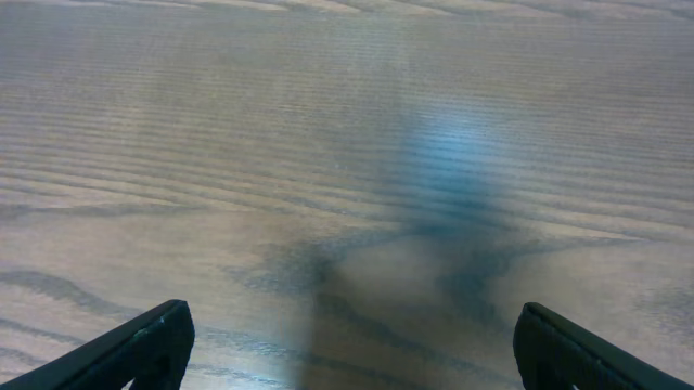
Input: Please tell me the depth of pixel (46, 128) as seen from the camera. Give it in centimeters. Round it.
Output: Approximately 25 cm.
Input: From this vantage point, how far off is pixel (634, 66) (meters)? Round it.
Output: Approximately 0.25 m.
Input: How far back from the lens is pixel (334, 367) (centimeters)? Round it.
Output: Approximately 17 cm.
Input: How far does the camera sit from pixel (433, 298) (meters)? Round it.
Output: Approximately 0.19 m.
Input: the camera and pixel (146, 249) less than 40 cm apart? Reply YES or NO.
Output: YES.
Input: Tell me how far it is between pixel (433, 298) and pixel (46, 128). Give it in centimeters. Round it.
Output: Approximately 28 cm.
